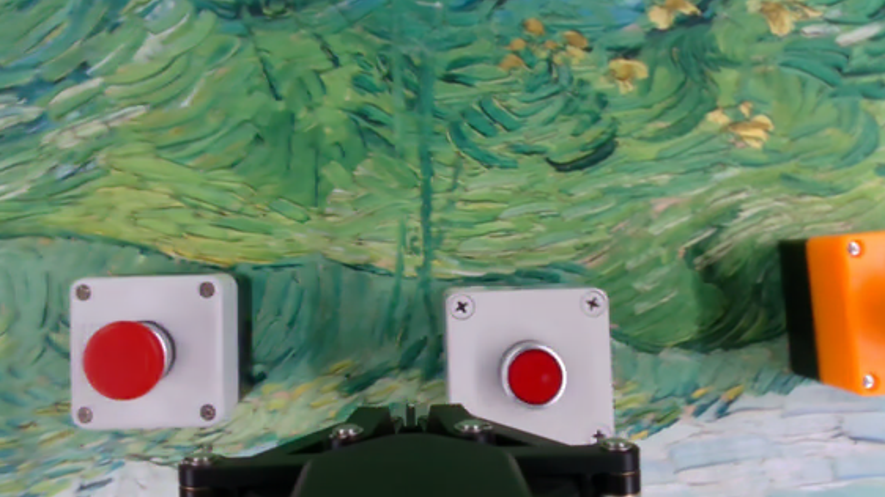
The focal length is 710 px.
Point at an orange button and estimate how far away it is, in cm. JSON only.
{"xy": [854, 313], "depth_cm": 34.3}
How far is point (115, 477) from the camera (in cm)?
40.5
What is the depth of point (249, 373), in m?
0.407
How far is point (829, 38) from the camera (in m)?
0.411
